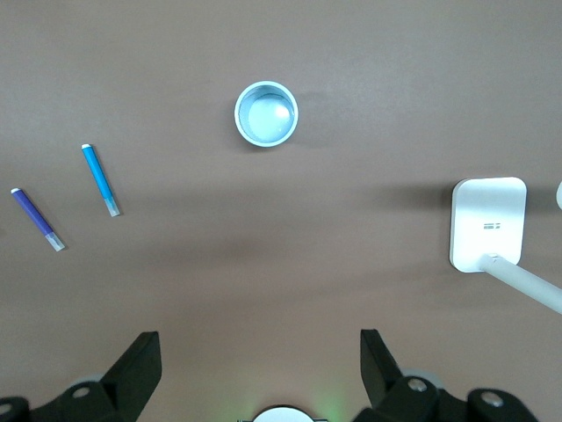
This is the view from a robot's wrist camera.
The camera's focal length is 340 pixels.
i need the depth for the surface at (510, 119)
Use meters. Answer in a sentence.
The surface at (510, 119) lies at roughly 0.561 m from the camera.
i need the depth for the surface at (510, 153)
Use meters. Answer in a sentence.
The surface at (510, 153) lies at roughly 0.573 m from the camera.
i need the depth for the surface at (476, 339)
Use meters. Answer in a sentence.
The surface at (476, 339) lies at roughly 0.656 m from the camera.
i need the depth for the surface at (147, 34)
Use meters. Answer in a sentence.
The surface at (147, 34) lies at roughly 0.545 m from the camera.
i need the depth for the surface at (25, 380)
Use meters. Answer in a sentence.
The surface at (25, 380) lies at roughly 0.702 m from the camera.
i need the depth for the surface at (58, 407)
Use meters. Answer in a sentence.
The surface at (58, 407) lies at roughly 0.098 m from the camera.
